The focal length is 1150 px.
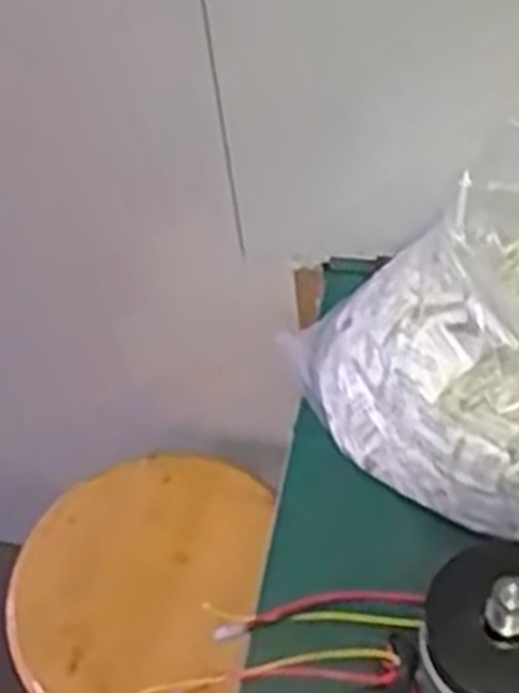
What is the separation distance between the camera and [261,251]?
886 millimetres

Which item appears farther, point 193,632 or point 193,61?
point 193,632

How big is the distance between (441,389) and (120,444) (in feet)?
1.623

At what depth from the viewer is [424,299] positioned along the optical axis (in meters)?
0.735

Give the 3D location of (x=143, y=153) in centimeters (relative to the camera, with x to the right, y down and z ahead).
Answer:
(-7.6, -12.8, 75.7)

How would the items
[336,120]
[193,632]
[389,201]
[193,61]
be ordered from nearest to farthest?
[193,61]
[336,120]
[389,201]
[193,632]

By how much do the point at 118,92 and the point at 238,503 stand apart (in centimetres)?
55.6

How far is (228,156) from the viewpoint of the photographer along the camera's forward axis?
2.597 ft

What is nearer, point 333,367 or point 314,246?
point 333,367

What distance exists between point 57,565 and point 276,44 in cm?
58.9

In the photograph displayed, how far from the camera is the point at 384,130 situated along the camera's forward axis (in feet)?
2.703

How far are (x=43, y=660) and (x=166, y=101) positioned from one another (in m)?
0.578

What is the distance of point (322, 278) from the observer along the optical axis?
91.0 centimetres

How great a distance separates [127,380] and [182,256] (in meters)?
0.166

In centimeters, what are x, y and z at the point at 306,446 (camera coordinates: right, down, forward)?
(3.5, 7.2, 85.4)

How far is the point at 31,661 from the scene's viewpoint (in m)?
1.078

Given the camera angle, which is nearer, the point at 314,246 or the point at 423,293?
the point at 423,293

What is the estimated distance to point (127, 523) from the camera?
44.93 inches

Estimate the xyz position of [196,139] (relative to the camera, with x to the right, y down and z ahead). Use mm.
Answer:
(-42, -139, 764)

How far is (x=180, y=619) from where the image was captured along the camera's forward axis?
108.6 cm

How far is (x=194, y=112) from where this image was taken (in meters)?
0.740

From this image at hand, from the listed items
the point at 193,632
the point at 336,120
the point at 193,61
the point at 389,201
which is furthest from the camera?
the point at 193,632

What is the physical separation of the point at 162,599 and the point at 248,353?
256 mm
